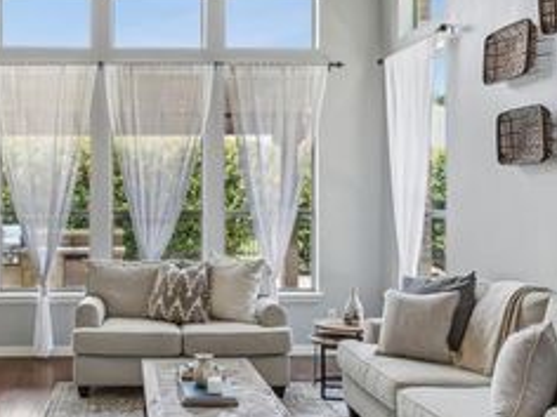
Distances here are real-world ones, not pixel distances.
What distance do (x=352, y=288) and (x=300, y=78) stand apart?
1.93m

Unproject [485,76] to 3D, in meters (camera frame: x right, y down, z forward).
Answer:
(1.25, -0.83, 5.35)

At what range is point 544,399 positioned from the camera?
10.9 ft

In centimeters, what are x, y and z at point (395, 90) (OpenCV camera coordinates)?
(92, -98, 690)

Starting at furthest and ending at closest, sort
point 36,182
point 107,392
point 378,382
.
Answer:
point 36,182, point 107,392, point 378,382

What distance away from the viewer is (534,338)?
10.9 feet

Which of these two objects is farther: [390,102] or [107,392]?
[390,102]

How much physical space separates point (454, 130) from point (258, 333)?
77.7 inches

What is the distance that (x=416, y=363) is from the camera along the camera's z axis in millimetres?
4632

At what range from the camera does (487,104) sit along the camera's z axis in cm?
545

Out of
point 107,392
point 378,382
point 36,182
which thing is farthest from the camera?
point 36,182

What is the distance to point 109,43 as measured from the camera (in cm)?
697

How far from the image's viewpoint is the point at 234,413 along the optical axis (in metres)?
3.57

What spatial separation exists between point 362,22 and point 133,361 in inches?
148

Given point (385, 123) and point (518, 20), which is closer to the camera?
point (518, 20)

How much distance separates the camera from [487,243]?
17.9 ft

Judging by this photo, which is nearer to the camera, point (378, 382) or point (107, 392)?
point (378, 382)

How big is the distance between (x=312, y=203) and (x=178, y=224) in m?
1.23

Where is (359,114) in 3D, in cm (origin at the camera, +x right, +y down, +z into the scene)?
(69, -85, 744)

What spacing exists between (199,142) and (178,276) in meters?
1.48

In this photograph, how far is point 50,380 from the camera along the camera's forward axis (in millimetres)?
5971

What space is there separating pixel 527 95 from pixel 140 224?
3.36 metres

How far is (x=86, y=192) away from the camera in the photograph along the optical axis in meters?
6.97
